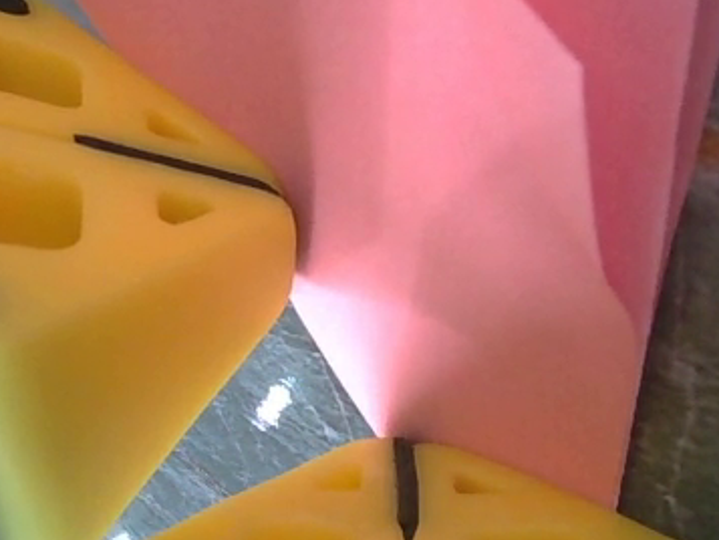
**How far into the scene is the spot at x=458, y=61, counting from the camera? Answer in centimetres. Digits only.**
6.0

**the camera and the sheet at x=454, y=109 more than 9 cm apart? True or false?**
False

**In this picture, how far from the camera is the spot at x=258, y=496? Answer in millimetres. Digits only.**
79

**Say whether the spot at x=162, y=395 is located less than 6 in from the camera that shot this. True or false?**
True

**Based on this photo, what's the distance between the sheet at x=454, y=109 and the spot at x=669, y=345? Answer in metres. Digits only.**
0.026

